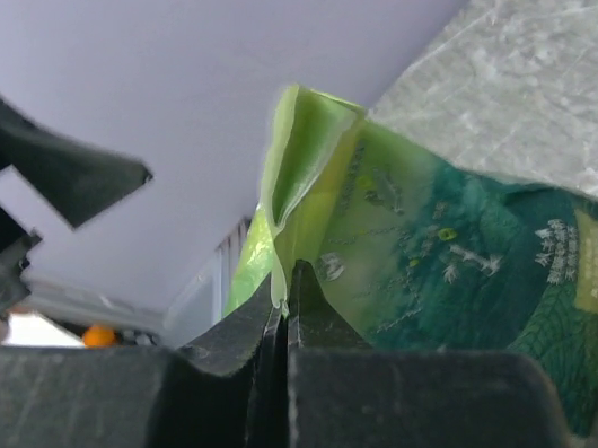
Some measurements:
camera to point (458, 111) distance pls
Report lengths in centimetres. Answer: ~40.7 cm
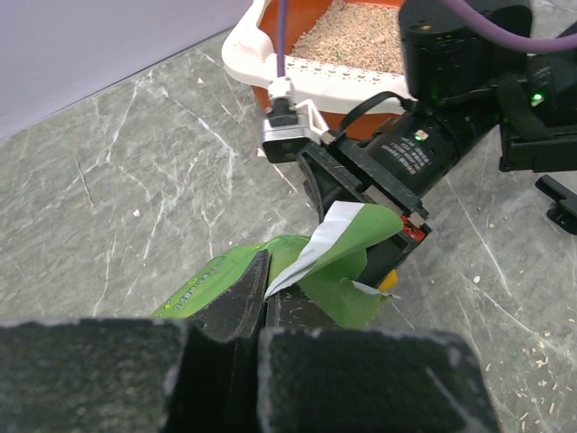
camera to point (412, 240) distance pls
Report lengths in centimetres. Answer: ~21.9 cm
